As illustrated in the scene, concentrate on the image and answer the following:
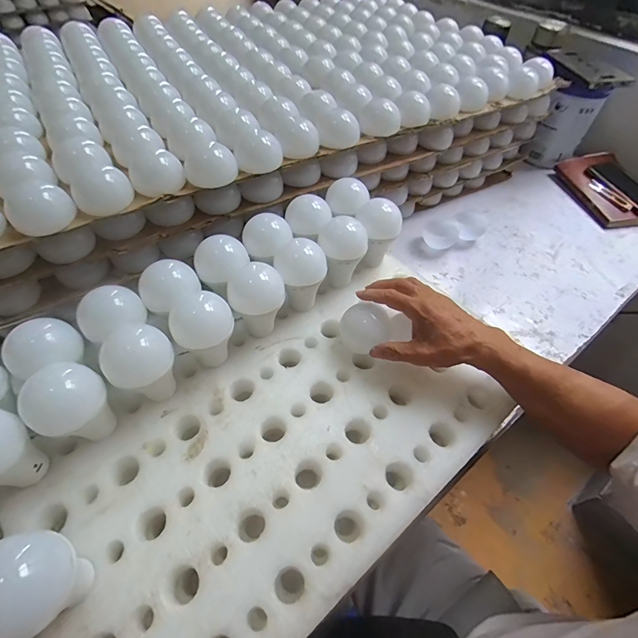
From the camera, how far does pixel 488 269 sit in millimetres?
673

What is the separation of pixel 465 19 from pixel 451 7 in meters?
0.061

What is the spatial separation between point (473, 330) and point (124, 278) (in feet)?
1.515

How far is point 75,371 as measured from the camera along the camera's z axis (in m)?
0.347

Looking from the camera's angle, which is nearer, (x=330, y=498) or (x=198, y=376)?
(x=330, y=498)

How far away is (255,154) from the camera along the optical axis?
19.28 inches

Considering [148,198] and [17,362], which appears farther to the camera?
[148,198]

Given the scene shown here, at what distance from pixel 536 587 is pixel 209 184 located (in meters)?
1.287

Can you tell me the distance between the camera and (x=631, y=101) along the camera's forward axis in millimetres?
809

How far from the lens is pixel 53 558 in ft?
0.865

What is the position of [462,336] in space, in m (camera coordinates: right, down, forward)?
(0.152, 0.019, 0.388)

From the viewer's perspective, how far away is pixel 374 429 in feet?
1.321

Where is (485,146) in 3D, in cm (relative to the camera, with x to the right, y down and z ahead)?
(33.5, -34.6, 73.4)

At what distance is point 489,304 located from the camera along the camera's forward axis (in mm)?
617

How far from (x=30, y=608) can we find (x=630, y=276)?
92.4 centimetres

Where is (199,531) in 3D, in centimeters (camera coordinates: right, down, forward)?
(-11.0, 19.6, 33.8)

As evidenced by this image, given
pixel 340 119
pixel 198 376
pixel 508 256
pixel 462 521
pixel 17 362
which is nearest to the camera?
pixel 17 362

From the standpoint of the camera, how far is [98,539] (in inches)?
13.02

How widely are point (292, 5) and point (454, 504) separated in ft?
4.671

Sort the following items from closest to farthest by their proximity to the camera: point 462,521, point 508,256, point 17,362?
point 17,362, point 508,256, point 462,521

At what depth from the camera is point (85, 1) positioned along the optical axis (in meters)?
1.329

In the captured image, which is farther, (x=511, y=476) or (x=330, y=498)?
(x=511, y=476)

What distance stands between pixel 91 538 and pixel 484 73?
0.883 meters
